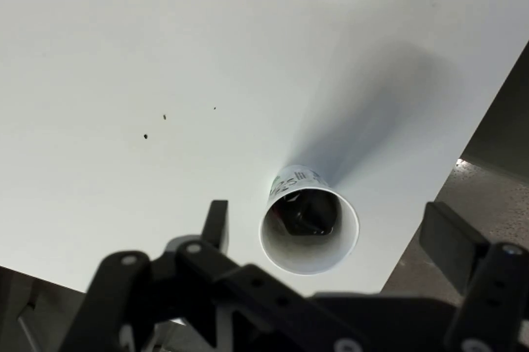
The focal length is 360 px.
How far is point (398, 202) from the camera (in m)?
0.430
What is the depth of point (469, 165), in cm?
123.5
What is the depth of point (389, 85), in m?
0.390
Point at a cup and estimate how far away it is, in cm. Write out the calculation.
Pixel: (304, 254)
Endpoints: (271, 260), (334, 190)
Size in the image = sqrt((334 - 271)^2 + (260 - 190)^2) = 94 px
Physical size: about 9.6 cm
Distance = focal length * physical size / size in the image = 360 * 9.6 / 94 = 36.8 cm
